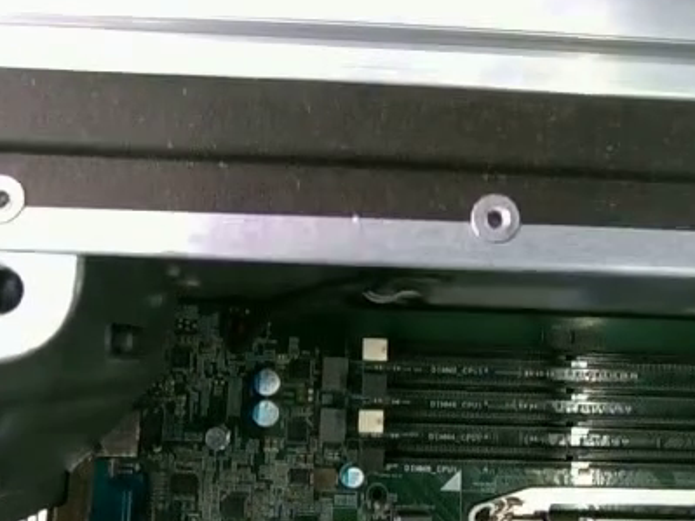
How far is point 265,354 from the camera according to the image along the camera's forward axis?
21.5 centimetres

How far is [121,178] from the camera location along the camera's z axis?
0.228ft

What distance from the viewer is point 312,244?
69mm

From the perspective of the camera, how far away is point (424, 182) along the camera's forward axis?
0.231 feet

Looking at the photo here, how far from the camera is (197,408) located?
0.21 metres

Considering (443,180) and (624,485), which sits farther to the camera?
(624,485)

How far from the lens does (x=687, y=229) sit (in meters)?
0.07

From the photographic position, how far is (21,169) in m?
0.07

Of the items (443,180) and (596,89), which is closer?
(443,180)

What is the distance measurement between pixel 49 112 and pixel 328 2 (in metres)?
0.21

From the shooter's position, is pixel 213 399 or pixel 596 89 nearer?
pixel 213 399

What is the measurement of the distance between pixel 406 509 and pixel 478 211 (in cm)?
16.0

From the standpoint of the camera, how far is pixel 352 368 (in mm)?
205

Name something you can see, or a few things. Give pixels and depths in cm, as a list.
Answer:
- case wall (321, 126): 7.0 cm

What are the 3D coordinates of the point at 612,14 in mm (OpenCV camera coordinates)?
(101, -94, 263)

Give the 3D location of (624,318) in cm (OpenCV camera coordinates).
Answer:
(8.9, 1.8, 21.9)

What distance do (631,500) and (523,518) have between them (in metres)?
0.04

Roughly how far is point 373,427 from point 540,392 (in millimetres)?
57
